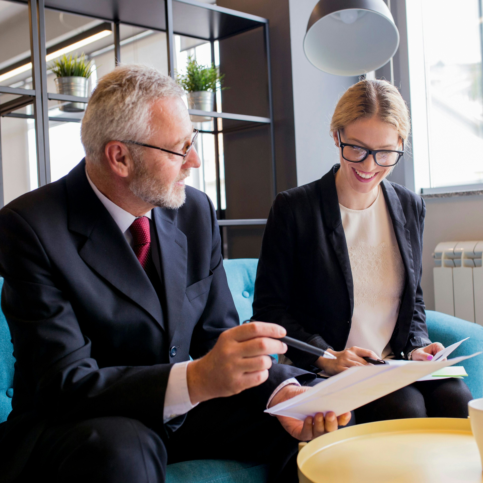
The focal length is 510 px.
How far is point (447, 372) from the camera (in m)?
1.205
